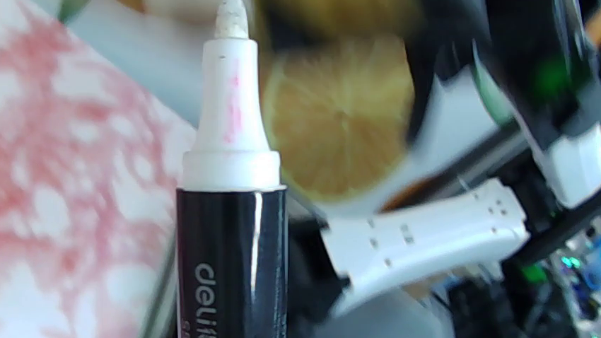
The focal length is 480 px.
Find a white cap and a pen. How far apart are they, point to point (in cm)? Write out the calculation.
White cap: pixel (231, 158), depth ≈ 5.9 cm
Pen: pixel (231, 198), depth ≈ 5.7 cm
Difference across the image ≈ 0.5 cm
Depth difference = 5.9 − 5.7 = 0.2 cm
Distance = √(difference across the image² + depth difference²) = √(0.5² + 0.2²) = 0.5 cm
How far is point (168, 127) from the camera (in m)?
0.57
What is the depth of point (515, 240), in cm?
34.4
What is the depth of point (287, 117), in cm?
63.1
